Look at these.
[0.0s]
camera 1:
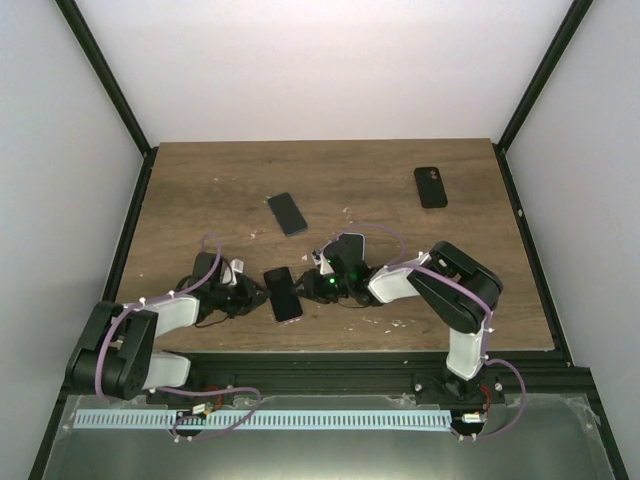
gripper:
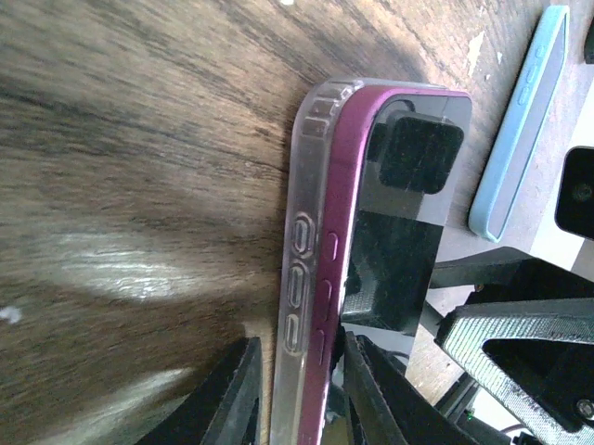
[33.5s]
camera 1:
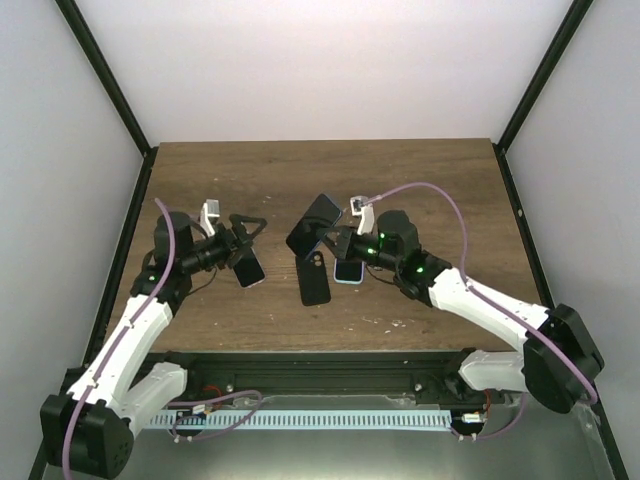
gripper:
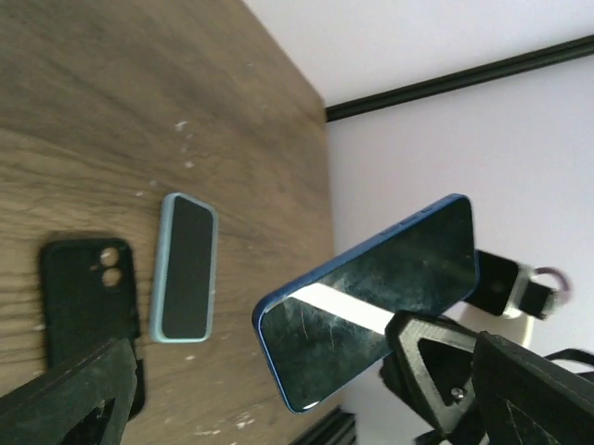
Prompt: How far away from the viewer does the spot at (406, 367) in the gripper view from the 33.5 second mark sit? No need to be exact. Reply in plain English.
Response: It's about 21 centimeters away.

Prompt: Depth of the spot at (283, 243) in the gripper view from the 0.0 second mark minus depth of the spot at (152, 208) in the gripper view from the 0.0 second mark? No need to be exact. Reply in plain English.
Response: Around 3 centimeters, I think.

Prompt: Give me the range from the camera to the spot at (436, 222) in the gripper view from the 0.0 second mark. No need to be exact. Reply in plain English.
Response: That's 11 centimeters.

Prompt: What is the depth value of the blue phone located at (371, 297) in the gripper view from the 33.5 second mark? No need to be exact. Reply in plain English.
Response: I'd estimate 19 centimeters.

